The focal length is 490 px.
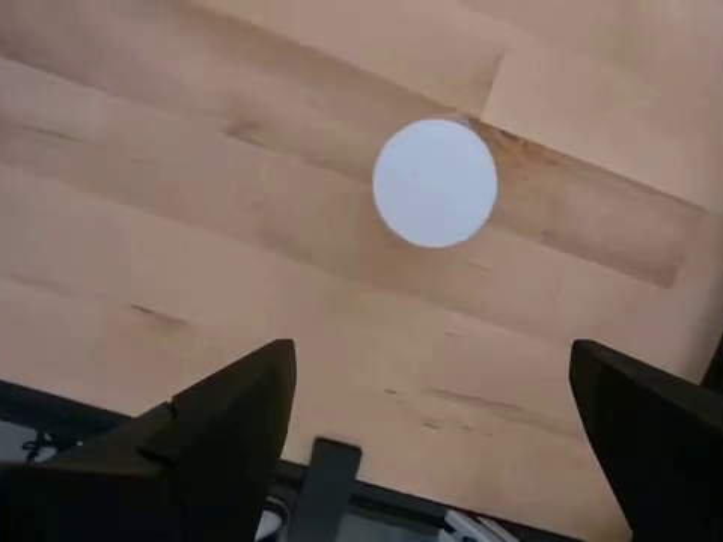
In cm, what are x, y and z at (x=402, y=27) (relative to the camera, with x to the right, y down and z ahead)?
(1.9, -11.0, 22.0)

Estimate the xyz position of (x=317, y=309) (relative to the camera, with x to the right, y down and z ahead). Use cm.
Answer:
(-2.2, 1.9, 24.5)

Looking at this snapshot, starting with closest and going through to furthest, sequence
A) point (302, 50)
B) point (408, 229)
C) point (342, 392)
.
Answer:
point (408, 229)
point (302, 50)
point (342, 392)

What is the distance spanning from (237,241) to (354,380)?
0.091m

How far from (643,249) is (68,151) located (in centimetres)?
28.0

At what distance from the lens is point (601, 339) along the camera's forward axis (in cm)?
24.7

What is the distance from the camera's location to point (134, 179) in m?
0.234

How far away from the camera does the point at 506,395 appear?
253mm

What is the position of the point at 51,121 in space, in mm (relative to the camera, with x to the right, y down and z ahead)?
(-140, -68, 229)

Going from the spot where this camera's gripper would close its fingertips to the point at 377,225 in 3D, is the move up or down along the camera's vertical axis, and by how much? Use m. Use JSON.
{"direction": "up", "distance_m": 0.041}

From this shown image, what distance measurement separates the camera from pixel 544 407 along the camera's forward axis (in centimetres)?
25.4

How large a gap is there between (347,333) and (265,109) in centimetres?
11.3

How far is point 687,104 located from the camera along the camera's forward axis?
225mm

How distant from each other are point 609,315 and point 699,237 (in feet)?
0.197

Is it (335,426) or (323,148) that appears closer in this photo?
(323,148)

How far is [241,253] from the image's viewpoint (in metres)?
0.240

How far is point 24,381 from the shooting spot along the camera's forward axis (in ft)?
0.828

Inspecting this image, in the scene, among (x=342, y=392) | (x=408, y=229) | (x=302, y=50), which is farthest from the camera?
(x=342, y=392)

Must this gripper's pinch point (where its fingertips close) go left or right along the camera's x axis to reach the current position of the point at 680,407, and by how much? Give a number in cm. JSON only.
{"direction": "right", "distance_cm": 3.0}

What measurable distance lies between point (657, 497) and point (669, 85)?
0.218 metres

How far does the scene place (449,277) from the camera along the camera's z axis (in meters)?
0.241

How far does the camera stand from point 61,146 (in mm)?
231

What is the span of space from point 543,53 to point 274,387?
0.205 m

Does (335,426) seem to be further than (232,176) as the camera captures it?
Yes

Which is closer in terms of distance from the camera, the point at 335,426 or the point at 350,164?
the point at 350,164

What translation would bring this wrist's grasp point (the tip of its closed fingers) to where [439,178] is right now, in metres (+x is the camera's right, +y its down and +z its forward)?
(0.009, -0.051, 0.060)

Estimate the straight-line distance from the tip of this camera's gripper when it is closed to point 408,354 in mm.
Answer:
143
